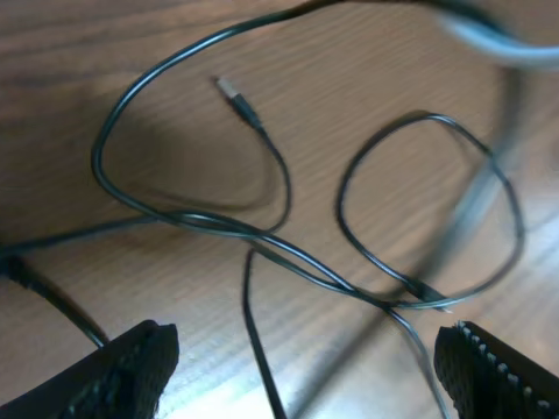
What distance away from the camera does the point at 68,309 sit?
182 mm

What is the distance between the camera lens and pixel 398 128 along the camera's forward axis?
10.35 inches

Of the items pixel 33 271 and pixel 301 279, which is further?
pixel 301 279

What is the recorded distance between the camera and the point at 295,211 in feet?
0.745

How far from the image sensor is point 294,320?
216 mm

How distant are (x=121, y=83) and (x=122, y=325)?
12.5cm

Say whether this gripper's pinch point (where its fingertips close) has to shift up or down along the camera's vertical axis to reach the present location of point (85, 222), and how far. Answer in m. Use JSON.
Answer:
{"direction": "up", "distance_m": 0.027}

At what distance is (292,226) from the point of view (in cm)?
22.5

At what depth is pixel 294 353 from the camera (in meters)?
0.213

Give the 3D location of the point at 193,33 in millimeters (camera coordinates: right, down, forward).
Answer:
(-49, -103, 225)

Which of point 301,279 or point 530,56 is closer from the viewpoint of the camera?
point 301,279

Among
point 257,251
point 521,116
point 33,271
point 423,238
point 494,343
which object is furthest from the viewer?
point 521,116

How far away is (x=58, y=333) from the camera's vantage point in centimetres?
18.0

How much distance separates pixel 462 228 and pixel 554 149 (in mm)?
140

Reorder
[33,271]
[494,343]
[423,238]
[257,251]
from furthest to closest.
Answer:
[423,238]
[257,251]
[33,271]
[494,343]

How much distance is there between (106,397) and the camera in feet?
0.240

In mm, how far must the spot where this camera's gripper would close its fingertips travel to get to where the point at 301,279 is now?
127

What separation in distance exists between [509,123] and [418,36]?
108 mm

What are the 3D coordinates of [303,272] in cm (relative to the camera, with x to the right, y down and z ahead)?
(1.5, 3.7, 22.2)

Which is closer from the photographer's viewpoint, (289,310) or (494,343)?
(494,343)

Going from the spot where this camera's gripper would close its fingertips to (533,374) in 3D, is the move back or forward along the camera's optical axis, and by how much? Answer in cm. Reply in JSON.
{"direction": "back", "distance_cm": 3.2}

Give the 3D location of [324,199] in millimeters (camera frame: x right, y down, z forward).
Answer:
(28, -6, 235)

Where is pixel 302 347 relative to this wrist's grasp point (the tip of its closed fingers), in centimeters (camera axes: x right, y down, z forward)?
(0.7, 4.5, 12.0)

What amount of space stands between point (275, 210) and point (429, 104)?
149 mm

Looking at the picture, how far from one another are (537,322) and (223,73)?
29.3 centimetres

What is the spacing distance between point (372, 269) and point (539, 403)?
0.182m

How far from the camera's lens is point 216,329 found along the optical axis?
0.202 metres
